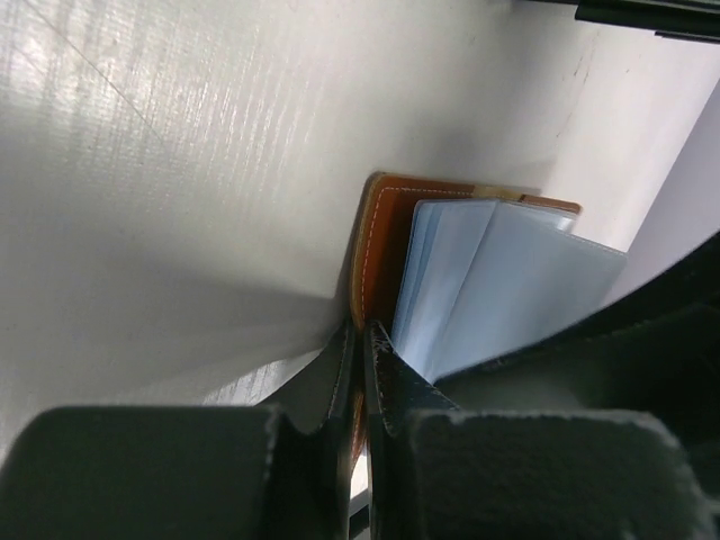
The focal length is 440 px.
Does the point at (227, 107) lie farther from the camera than the point at (536, 240)? Answer: No.
Does the point at (20, 132) lie farther from the camera than the point at (214, 331)? Answer: No.
Compare the depth of the point at (259, 114) and the point at (298, 227); which is closer to the camera? Answer: point at (259, 114)
distance the point at (20, 132) and the point at (536, 240)
Answer in millimeters. No need to be exact. Answer: 174
Can you tell how far the point at (294, 115) is from the camera, in millimeters? No need to be exact. Answer: 98
